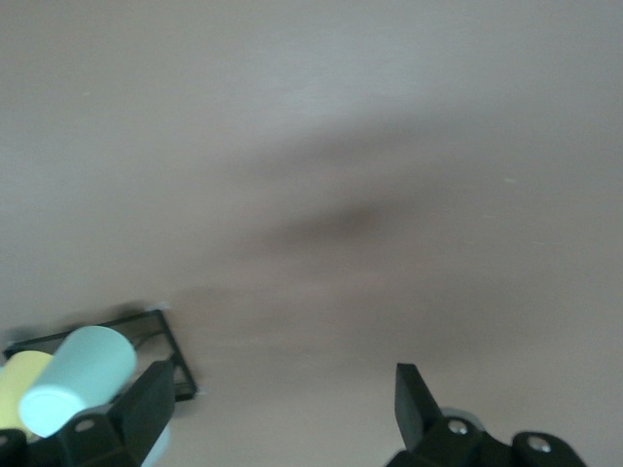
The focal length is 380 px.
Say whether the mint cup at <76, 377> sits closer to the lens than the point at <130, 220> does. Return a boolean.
true
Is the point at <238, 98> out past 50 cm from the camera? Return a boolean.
false
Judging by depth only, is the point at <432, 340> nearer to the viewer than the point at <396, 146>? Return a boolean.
false
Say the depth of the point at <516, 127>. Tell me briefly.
Somewhere near 37.3 cm.
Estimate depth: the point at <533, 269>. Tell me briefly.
I'd estimate 42.0 cm.
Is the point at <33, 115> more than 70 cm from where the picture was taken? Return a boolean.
false
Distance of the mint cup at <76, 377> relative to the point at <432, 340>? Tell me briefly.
Estimated: 37.6 cm.
